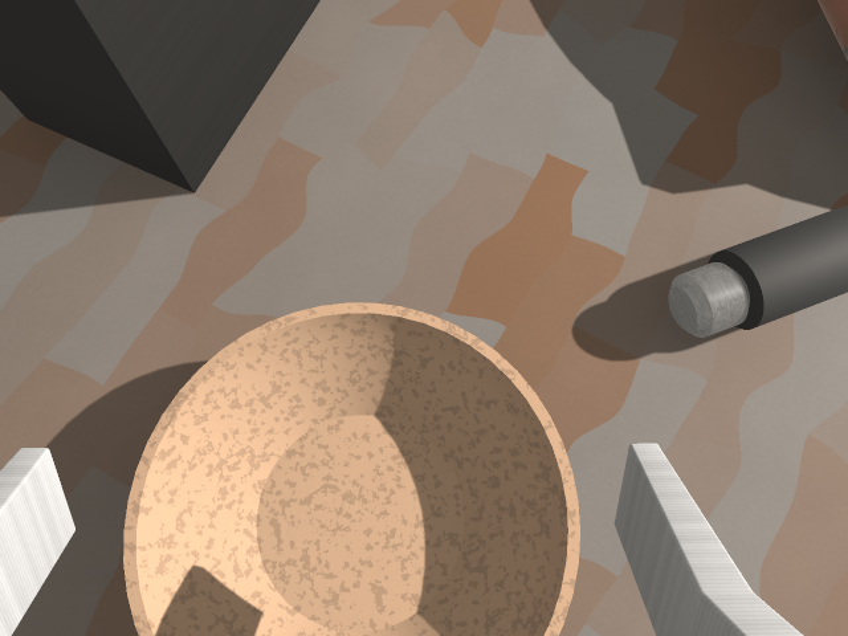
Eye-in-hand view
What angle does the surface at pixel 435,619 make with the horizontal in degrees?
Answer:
38°.
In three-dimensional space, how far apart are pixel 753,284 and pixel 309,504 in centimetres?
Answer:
11.2 centimeters.
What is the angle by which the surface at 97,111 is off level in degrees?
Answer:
90°.
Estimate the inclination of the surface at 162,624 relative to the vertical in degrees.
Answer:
33°.
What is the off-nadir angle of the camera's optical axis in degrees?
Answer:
18°.
